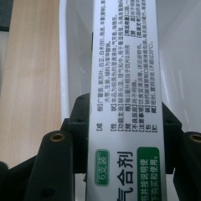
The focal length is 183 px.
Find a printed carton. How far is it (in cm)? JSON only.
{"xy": [126, 84], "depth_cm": 7.7}
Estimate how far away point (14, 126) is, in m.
0.288
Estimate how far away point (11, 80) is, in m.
0.308
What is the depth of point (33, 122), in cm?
29.2
